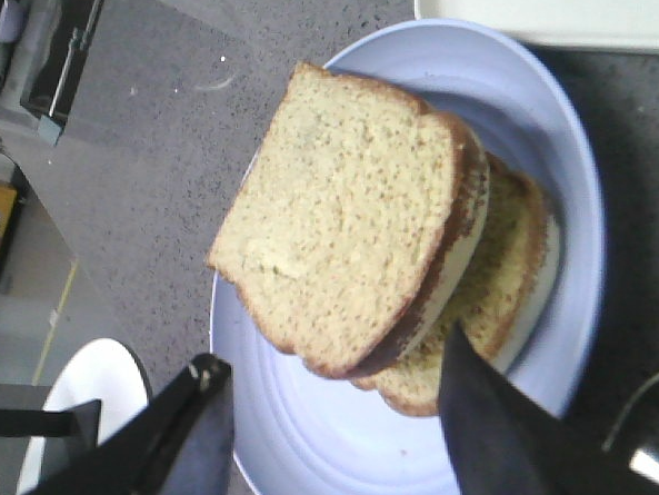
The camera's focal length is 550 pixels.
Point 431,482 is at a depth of 212 millimeters.
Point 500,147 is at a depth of 225 millimeters.
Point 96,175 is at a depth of 659 millimeters.
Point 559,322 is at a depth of 185 millimeters.
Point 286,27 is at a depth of 385 millimeters.
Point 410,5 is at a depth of 288 millimeters.
